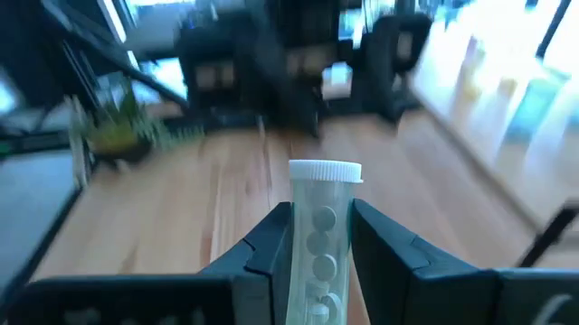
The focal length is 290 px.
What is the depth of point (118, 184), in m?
0.491
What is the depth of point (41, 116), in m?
2.401
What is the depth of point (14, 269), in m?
0.381
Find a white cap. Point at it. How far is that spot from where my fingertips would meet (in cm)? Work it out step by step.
Where the fingertips would meet: at (324, 212), depth ~ 10.9 cm
White cap: at (330, 171), depth ~ 9.9 cm
Forward = object depth - fingertip depth = 9.9 - 10.9 = -1.0 cm
Right of the fingertips ~ 0.1 cm
Down from the fingertips ~ -1.6 cm
Total distance = sqrt(forward**2 + right**2 + down**2) = sqrt((-1.0)**2 + 0.1**2 + (-1.6)**2) = 1.9 cm
